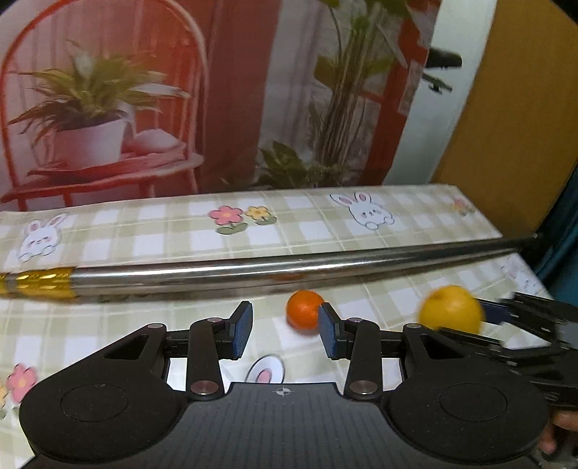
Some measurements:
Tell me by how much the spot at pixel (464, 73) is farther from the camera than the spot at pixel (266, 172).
The spot at pixel (464, 73) is farther by 10.5 cm.
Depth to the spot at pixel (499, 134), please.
About 40.5 cm.
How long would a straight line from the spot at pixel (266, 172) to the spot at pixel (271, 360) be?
Around 45.3 cm.
